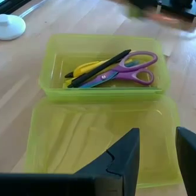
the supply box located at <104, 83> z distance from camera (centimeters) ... 36
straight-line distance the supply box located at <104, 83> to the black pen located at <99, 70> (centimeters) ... 3
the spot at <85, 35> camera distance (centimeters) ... 39
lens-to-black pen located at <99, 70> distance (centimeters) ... 36
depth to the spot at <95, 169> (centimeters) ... 6
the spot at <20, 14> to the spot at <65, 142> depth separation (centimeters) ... 20
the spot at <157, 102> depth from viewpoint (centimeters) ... 34
